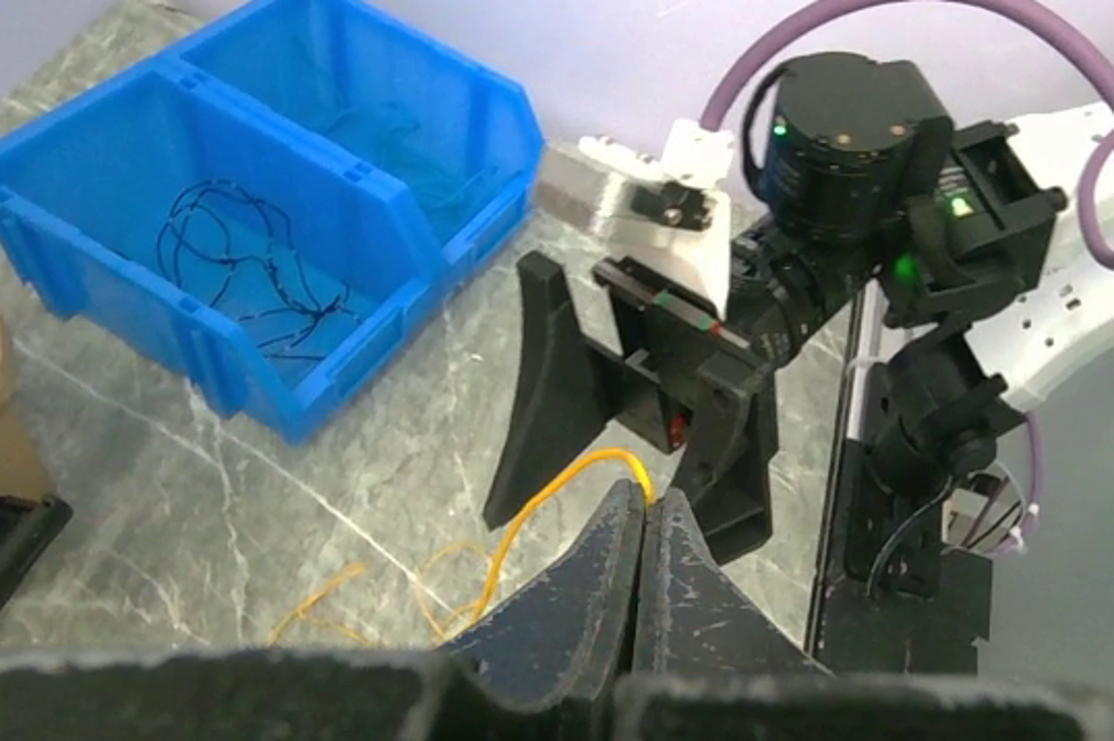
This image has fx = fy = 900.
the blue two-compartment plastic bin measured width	310 millimetres
